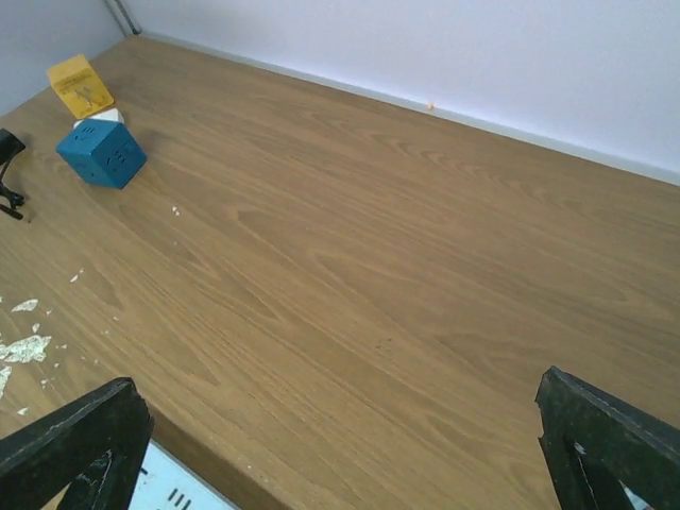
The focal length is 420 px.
> Please report the distance between the lens and the surface at (148, 19). Give it in cm. Just the number.
76.9
> Let me know the depth of the surface at (431, 181). Give it in cm. Just the number.
42.3
> Can you tell if the surface at (607, 90) is closer to the camera than the surface at (48, 244)?
yes
> Which sits in front relative to the camera, the surface at (517, 223) or the surface at (390, 35)?
surface at (517, 223)
> How far back from the lens is the surface at (214, 387)? Give it in cm. Just the number.
33.2
> Please compute the straight-line distance between the surface at (214, 387) and the surface at (48, 244). Give it in cm. Just the number.
29.4
